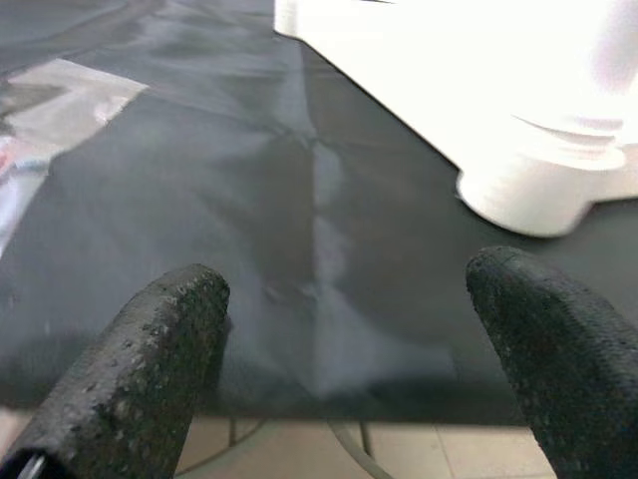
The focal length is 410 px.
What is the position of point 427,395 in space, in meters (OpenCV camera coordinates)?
(0.030, 0.046, 0.116)

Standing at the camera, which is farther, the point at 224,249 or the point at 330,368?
the point at 224,249

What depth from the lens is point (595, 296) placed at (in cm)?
7.2

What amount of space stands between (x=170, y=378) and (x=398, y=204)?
15.1 centimetres

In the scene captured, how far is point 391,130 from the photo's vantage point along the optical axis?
273 mm

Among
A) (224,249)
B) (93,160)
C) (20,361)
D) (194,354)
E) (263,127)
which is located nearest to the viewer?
(194,354)

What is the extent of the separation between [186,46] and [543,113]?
29.1 centimetres

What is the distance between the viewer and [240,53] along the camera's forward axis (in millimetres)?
351

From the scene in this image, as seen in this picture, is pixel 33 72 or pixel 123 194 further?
pixel 33 72

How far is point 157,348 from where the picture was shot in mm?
65

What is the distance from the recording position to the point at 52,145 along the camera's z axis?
0.182 meters

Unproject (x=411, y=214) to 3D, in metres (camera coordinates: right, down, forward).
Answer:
(0.042, -0.011, 0.192)

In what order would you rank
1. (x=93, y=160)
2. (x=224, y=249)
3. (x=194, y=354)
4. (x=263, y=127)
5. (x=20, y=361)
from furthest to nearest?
(x=263, y=127) → (x=93, y=160) → (x=224, y=249) → (x=20, y=361) → (x=194, y=354)

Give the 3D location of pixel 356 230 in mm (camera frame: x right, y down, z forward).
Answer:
(14, -3, 175)

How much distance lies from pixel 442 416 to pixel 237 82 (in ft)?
0.841

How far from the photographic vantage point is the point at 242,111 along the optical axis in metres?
0.249

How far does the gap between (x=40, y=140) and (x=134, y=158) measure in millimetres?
44

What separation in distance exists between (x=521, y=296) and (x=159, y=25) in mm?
417

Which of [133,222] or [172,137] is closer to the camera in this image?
[133,222]

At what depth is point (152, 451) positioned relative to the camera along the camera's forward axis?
62mm

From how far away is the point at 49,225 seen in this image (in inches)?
5.61

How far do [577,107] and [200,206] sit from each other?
0.513 feet

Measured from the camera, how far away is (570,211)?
7.27 inches
